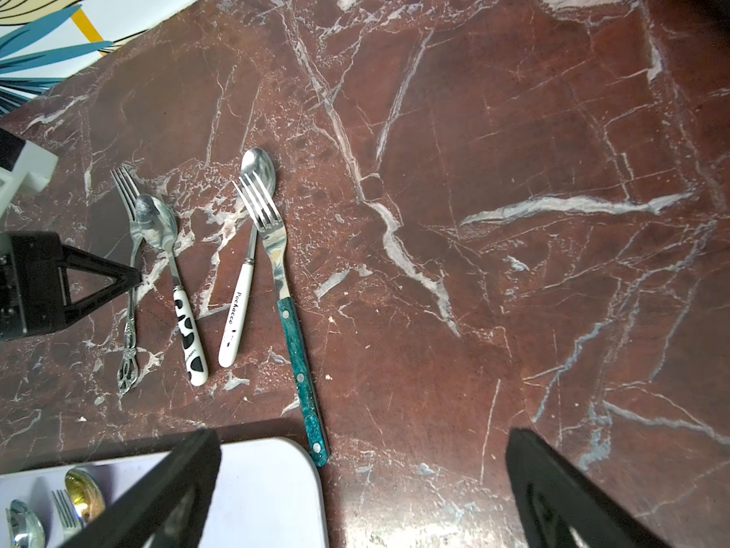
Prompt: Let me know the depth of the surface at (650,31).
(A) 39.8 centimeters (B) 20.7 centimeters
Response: (B) 20.7 centimeters

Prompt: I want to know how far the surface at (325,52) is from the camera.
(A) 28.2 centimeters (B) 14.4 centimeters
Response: (A) 28.2 centimeters

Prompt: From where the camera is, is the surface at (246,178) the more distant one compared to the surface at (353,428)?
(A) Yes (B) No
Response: (A) Yes

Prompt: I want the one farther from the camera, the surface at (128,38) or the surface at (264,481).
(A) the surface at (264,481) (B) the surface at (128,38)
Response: (B) the surface at (128,38)

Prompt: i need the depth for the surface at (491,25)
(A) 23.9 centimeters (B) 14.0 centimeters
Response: (A) 23.9 centimeters

